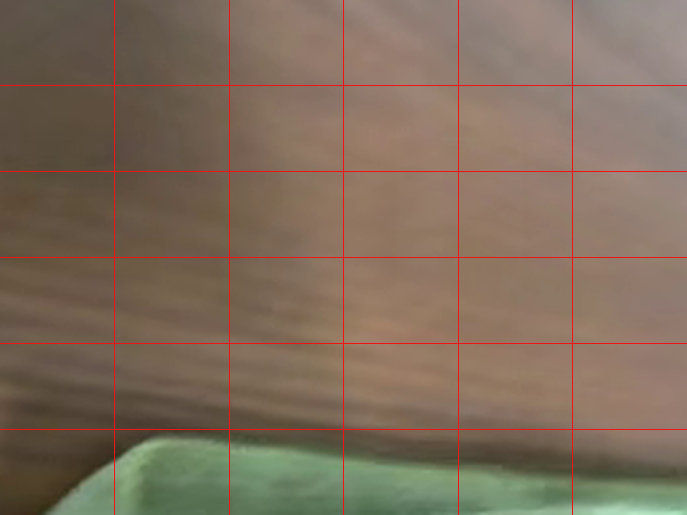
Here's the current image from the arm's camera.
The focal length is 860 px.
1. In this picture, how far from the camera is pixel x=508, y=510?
about 240 millimeters
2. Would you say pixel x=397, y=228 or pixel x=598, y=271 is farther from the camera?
pixel x=598, y=271
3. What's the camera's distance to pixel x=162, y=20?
about 201 millimeters
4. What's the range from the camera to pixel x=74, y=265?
about 180 millimeters
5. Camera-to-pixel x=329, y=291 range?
about 222 millimeters
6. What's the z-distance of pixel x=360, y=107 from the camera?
about 237 millimeters
